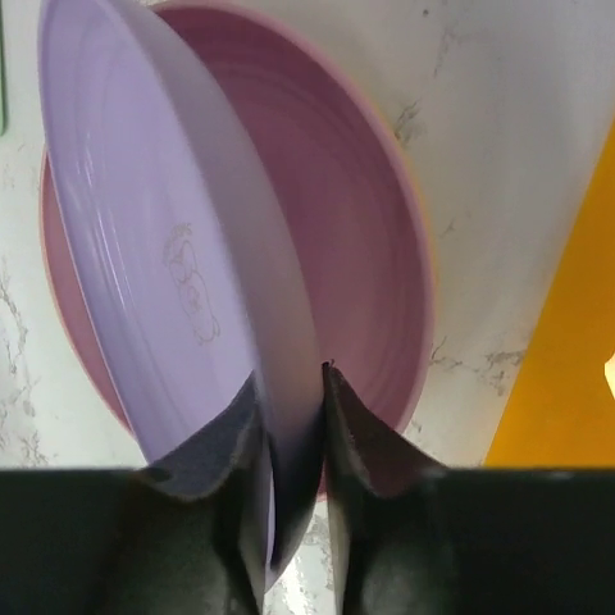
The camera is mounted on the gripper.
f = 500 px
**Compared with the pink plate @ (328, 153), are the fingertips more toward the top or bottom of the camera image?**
Bottom.

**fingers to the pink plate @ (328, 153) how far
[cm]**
8.8 cm.

